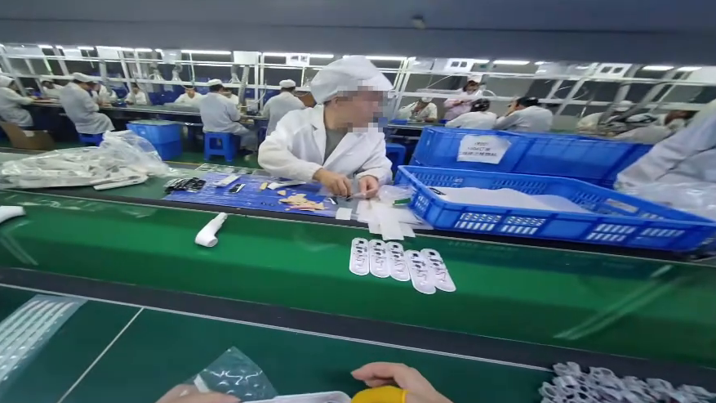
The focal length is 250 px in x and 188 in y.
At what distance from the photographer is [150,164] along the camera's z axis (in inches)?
28.98

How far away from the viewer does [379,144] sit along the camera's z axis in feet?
3.474

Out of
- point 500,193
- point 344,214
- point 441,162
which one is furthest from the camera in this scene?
point 441,162

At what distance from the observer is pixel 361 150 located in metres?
1.029

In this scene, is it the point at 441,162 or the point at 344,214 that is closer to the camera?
the point at 344,214

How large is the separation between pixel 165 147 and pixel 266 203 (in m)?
2.680

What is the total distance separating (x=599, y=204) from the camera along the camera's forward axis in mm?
1030

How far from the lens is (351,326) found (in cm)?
35.3

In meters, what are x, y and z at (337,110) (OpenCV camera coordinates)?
(-0.073, -0.385, 0.848)

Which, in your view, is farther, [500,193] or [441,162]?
[441,162]

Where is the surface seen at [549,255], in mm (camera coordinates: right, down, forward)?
(457, 185, 788)

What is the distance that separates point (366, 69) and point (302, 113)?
10.39 inches

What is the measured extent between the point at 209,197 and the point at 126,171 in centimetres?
41.7

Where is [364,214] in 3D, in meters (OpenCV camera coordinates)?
(0.011, 0.047, 0.699)

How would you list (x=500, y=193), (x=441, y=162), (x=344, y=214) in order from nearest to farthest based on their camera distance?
(x=344, y=214) < (x=500, y=193) < (x=441, y=162)

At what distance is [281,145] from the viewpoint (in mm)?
830

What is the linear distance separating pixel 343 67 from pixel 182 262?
2.630 feet

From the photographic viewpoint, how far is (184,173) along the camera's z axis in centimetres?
80.6

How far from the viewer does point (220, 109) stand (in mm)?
2605

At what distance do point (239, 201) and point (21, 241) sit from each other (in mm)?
462

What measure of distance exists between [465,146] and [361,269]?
62.91 inches

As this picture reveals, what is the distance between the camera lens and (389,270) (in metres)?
0.498
